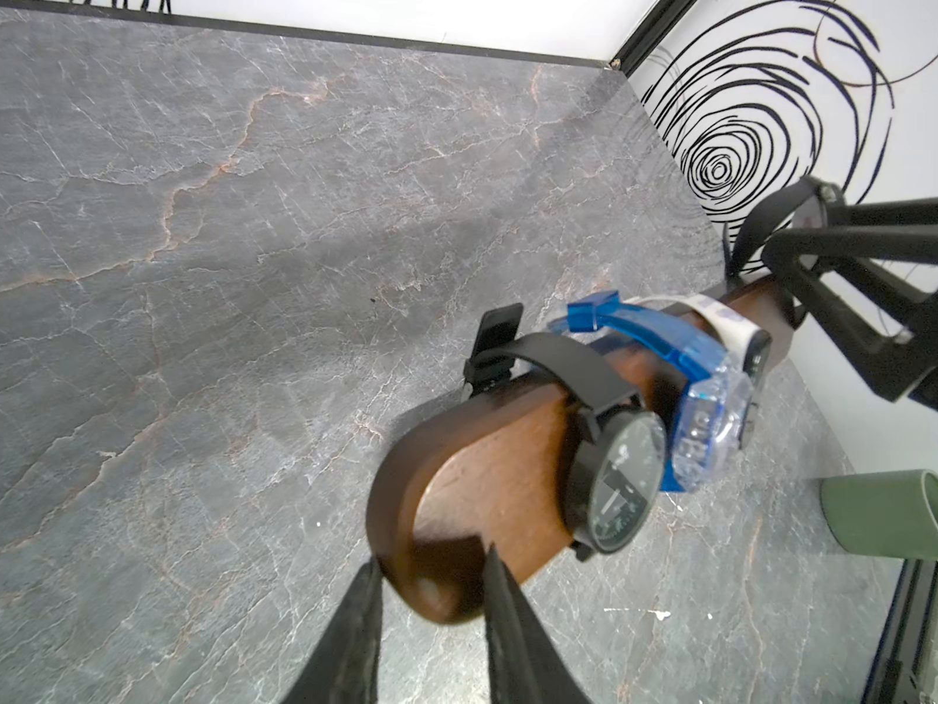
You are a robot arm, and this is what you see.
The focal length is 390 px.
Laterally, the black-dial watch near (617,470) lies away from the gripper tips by 2 in to the right.
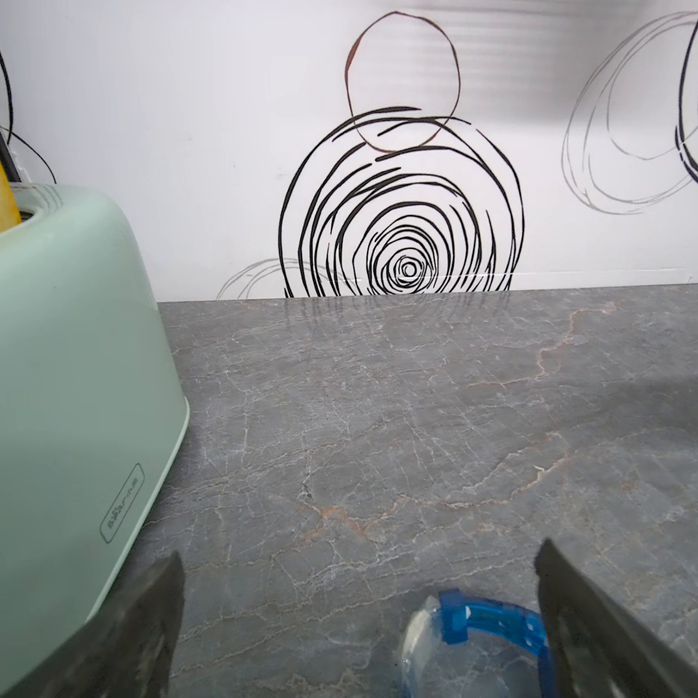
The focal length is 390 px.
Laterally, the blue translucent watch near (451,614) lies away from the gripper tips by 2 in to the right.
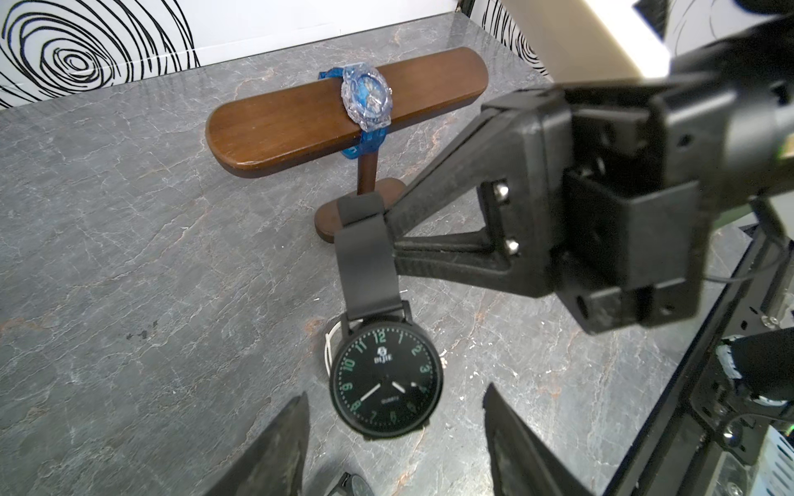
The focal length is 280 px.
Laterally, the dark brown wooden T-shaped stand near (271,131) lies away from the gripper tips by 3 in to the left.
